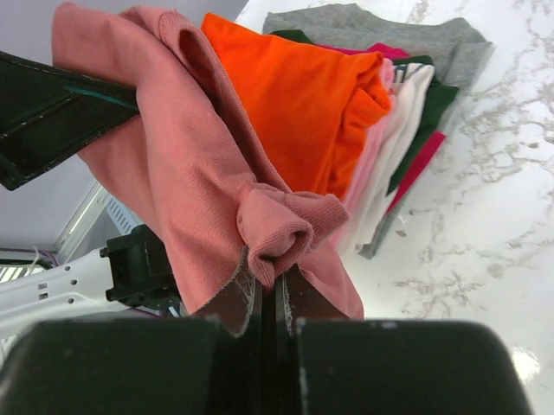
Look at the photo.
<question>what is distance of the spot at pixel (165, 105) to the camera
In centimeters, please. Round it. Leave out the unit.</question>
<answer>16</answer>
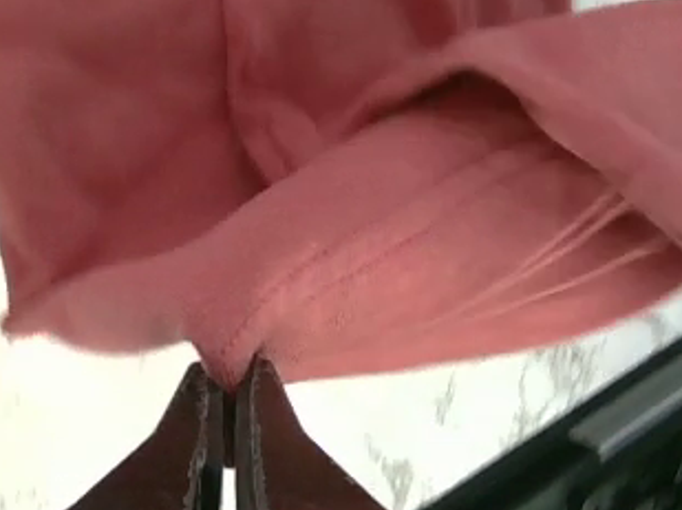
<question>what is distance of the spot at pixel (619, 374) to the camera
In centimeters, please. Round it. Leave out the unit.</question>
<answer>45</answer>
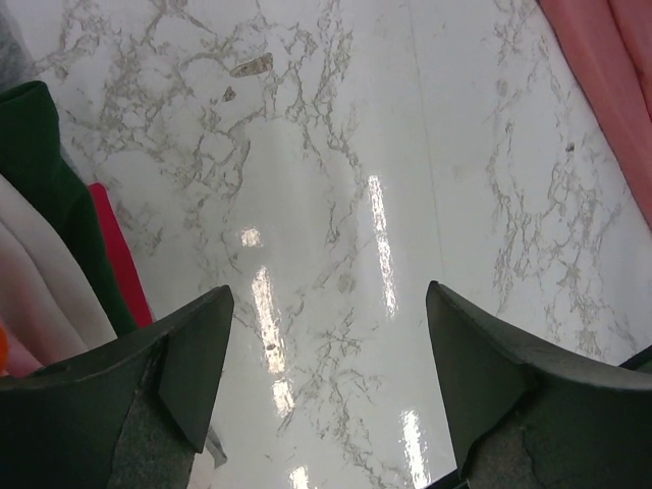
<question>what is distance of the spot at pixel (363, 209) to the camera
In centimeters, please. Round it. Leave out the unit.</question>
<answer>25</answer>
